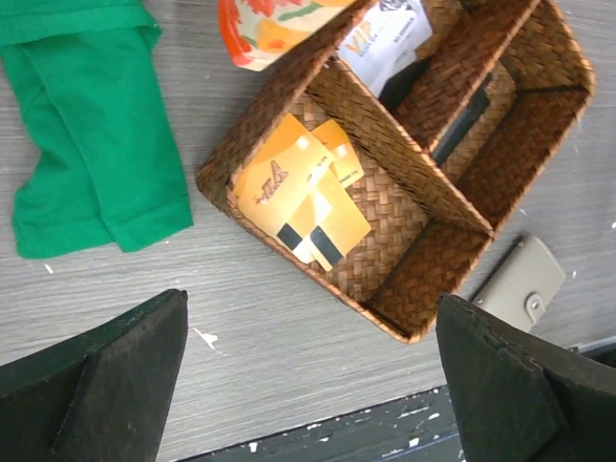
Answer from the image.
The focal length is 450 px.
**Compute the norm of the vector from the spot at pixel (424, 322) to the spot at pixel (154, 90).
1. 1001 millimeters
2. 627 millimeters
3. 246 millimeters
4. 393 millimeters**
3.

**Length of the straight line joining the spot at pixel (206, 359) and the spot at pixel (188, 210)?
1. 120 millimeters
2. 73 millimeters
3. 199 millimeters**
1.

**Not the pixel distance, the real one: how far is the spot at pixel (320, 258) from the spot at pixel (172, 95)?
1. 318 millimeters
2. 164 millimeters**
2.

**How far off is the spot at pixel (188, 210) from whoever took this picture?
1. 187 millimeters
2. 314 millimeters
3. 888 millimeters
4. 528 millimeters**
2.

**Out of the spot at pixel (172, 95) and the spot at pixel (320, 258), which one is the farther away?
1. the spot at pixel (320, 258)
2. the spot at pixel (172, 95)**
1.

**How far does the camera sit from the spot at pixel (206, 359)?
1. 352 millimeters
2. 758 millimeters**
1.

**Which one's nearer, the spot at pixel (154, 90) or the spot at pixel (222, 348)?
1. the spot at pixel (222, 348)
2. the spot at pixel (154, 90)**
2.

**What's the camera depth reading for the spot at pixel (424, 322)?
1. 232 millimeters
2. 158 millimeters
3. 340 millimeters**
3.

